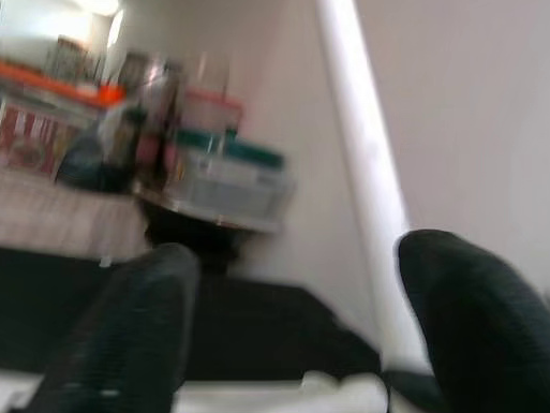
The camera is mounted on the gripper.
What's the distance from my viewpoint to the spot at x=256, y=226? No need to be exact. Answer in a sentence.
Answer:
From where the picture was taken, the spot at x=256, y=226 is about 104 cm away.
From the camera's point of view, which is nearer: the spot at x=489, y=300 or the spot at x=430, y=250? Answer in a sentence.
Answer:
Measured from the camera, the closer of the spot at x=489, y=300 and the spot at x=430, y=250 is the spot at x=489, y=300.
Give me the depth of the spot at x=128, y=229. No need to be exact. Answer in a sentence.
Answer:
The spot at x=128, y=229 is at a depth of 109 cm.
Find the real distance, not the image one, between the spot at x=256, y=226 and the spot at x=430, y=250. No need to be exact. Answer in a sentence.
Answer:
The 3D distance between the spot at x=256, y=226 and the spot at x=430, y=250 comes to 95 cm.
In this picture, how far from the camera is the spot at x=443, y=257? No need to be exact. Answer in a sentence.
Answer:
By my estimate, the spot at x=443, y=257 is 8 cm from the camera.
